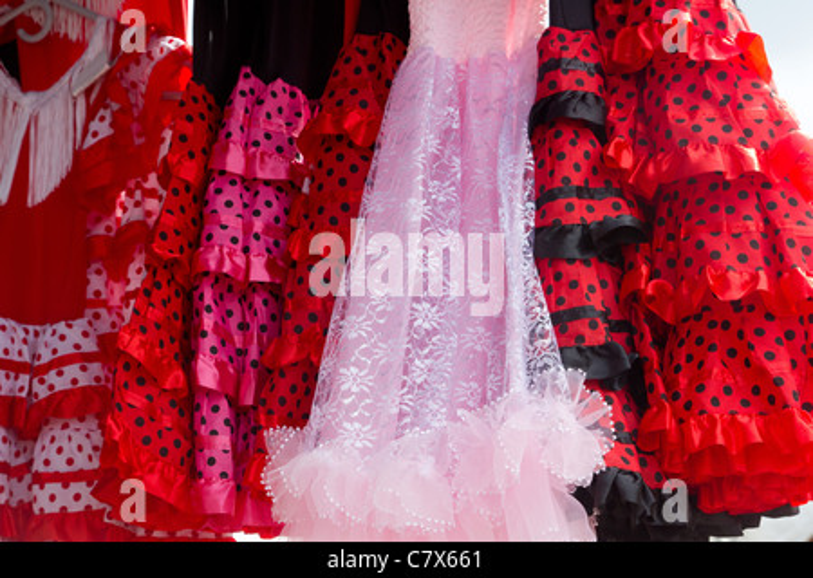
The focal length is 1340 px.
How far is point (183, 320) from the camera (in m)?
2.19
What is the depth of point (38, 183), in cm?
243.1
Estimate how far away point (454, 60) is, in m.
2.18
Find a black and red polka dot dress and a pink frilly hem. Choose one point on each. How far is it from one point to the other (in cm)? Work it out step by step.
Black and red polka dot dress: at (589, 261), depth ~ 193.9 cm
Pink frilly hem: at (450, 477), depth ~ 181.5 cm
Gap in the image plane ~ 36.1 cm
Depth gap = 193.9 - 181.5 = 12.4 cm
Total distance = sqrt(gap in the image plane**2 + depth gap**2) = sqrt(36.1**2 + 12.4**2) = 38.2 cm
